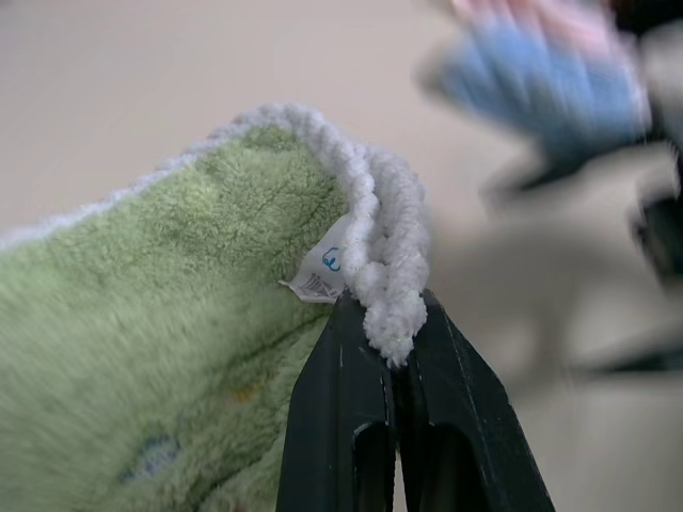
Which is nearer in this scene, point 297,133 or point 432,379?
point 432,379

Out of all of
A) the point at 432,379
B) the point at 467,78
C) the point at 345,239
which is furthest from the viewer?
the point at 467,78

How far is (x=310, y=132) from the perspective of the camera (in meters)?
0.113

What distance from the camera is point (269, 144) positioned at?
124 millimetres

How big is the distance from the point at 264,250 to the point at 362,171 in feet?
0.124

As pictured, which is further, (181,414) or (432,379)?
(181,414)

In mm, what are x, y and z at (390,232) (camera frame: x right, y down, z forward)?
(10, -5, 89)

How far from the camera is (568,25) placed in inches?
18.47

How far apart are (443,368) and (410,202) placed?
1.51 inches

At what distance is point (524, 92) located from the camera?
1.122 ft

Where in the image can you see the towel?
(160, 320)

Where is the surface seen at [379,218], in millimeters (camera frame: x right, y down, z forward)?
(8, -9, 94)

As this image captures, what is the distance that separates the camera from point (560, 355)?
207 mm

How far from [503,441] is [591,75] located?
41.3 cm

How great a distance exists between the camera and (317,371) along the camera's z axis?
65 millimetres

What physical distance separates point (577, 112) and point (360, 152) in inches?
11.50

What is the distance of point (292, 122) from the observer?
11.9 cm

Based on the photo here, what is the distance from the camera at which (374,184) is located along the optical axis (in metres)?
0.101
